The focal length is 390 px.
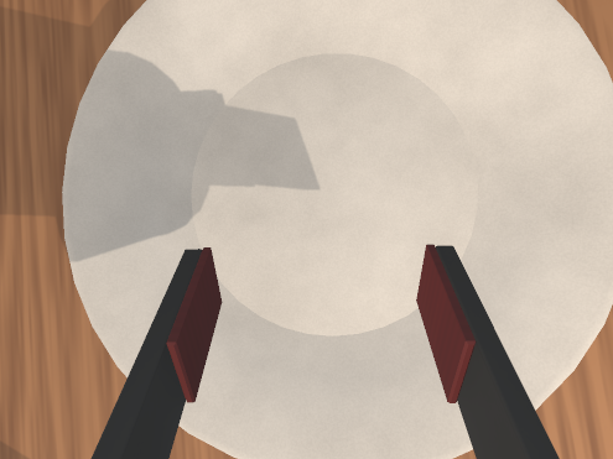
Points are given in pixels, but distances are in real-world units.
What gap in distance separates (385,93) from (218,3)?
8.0 centimetres

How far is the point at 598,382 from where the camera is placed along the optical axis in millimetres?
154

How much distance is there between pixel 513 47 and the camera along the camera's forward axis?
0.494 ft

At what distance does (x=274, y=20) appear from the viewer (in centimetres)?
16.8

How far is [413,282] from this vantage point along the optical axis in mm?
159

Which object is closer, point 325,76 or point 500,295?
point 500,295

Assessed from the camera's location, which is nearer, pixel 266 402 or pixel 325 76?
pixel 266 402

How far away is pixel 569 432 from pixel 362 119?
14.9 cm

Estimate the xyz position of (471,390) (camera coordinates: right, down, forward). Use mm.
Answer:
(33, 32, 79)

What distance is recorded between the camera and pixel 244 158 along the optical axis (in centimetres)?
17.1

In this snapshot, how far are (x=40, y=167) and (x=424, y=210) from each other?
178 mm

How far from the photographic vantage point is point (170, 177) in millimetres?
170

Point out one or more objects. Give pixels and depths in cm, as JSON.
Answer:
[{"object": "plate", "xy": [347, 203], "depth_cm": 16.5}]

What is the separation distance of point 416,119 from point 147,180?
117 mm

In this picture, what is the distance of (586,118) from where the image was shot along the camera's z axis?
142mm

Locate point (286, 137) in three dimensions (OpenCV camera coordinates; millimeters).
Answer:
(-9, -40, 170)

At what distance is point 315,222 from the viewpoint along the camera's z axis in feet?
0.54
